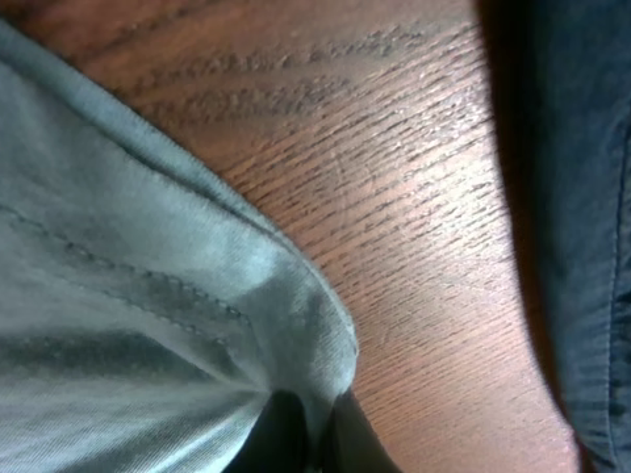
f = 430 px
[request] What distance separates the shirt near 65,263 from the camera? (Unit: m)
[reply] About 0.066 m.
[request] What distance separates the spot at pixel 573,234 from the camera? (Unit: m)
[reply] About 0.078 m.
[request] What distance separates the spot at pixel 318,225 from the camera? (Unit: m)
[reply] About 0.075 m.
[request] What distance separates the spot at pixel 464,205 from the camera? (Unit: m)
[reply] About 0.081 m.
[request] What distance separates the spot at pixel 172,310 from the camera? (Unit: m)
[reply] About 0.076 m.
